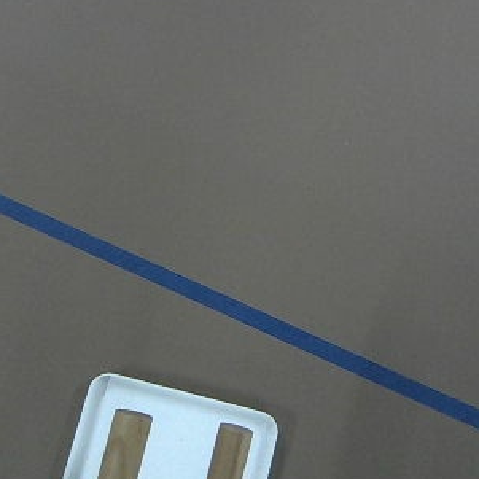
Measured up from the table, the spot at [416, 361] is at 0 millimeters.
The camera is 429 millimeters above the table.
